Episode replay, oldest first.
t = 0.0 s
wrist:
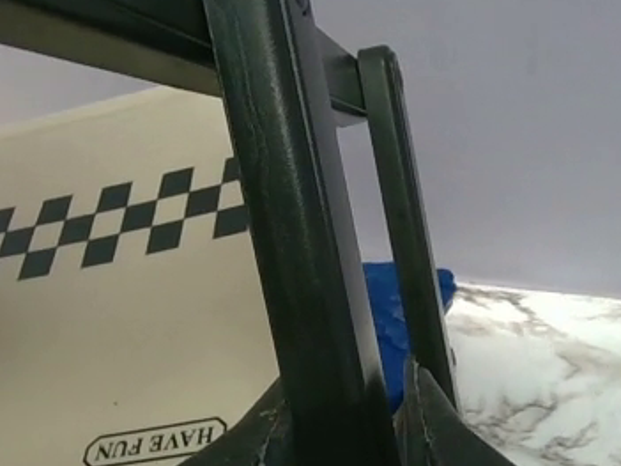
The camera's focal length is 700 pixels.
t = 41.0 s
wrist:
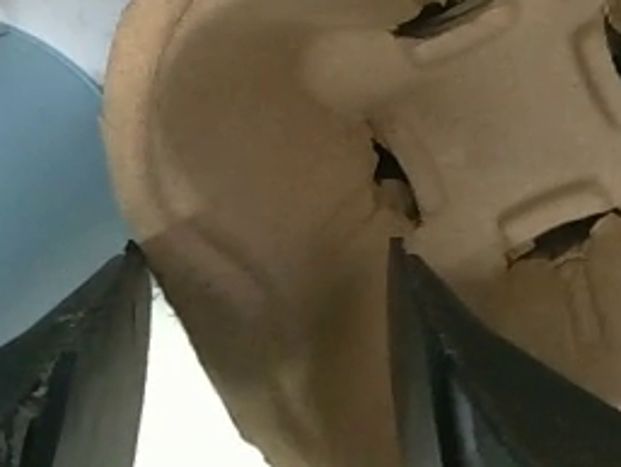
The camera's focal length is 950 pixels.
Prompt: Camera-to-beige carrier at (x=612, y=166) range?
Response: 163 mm

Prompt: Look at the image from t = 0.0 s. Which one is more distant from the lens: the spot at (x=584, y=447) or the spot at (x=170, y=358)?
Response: the spot at (x=584, y=447)

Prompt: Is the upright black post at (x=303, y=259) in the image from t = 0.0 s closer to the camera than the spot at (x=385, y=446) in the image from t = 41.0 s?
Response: yes

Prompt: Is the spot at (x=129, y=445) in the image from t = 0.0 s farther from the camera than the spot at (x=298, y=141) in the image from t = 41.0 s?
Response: yes

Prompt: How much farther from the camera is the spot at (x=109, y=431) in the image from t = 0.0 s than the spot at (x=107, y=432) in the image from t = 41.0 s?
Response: 72 mm

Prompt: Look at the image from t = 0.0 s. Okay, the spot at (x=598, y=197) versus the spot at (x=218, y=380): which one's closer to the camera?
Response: the spot at (x=218, y=380)

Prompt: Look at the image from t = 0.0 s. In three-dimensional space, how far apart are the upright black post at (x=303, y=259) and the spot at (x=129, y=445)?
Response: 111 mm

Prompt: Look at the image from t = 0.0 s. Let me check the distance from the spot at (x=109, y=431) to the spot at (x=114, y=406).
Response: 7 mm

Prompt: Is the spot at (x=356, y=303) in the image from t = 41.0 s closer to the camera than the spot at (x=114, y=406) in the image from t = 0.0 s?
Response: yes

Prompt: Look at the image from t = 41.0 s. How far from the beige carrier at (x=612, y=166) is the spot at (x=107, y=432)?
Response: 96 mm

